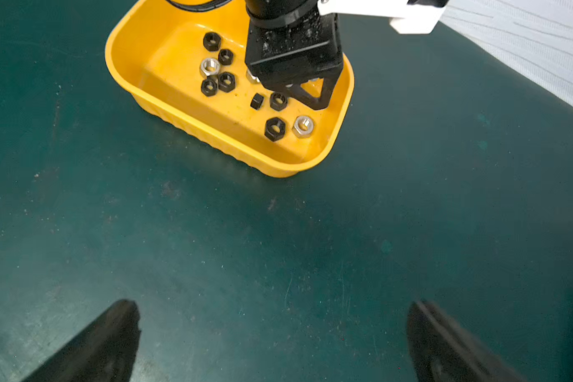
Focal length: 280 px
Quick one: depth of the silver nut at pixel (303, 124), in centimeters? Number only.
35.8
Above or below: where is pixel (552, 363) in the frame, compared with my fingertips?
below
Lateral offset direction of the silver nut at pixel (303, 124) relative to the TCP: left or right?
right
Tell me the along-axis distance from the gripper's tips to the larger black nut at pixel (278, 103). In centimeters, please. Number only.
28.9
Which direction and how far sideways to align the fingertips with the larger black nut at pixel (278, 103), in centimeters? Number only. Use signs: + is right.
+0.9
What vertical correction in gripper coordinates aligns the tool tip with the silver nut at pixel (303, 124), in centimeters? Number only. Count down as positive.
+3.7
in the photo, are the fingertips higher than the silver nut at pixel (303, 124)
no
